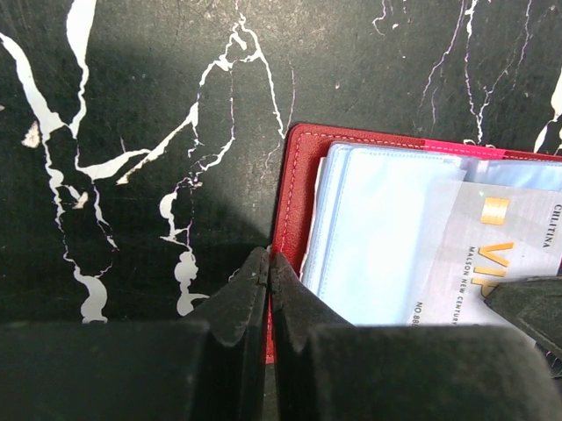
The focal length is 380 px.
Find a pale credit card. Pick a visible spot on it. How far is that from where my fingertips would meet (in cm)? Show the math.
Where the fingertips would meet: at (268, 259), depth ≈ 14.9 cm
Pale credit card: at (509, 225), depth ≈ 15.2 cm
Forward = object depth - fingertip depth = 15.2 - 14.9 = 0.3 cm
Right of the fingertips ≈ 9.7 cm
Down from the fingertips ≈ -1.3 cm
Distance = sqrt(forward^2 + right^2 + down^2) = sqrt(0.3^2 + 9.7^2 + (-1.3)^2) = 9.8 cm
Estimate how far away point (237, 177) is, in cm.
13.6
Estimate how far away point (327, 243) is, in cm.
15.1
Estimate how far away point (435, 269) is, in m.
0.162
